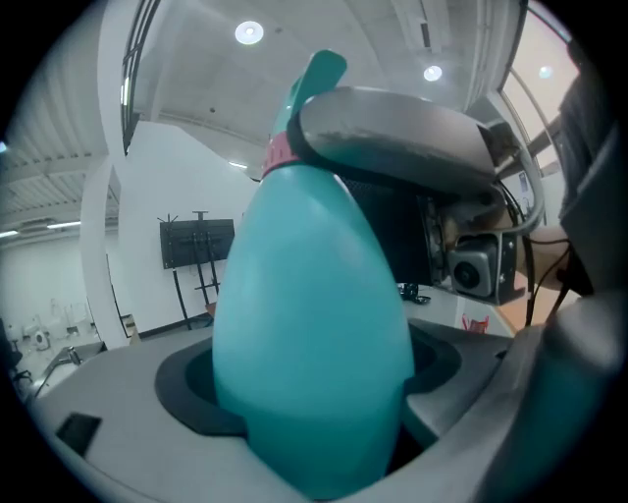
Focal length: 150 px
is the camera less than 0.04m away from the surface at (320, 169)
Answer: Nope.
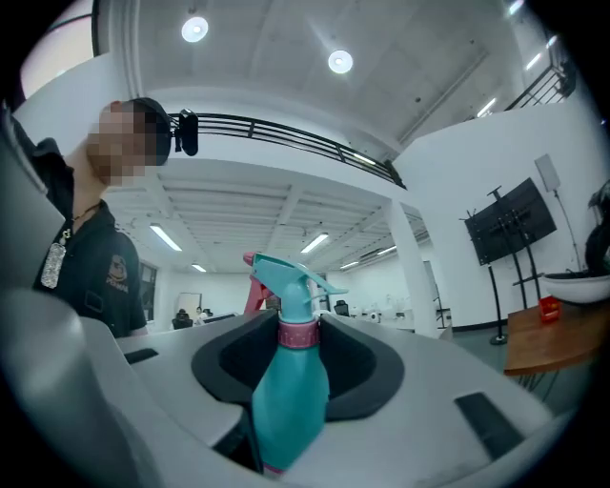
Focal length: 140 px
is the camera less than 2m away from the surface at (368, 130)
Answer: Nope.
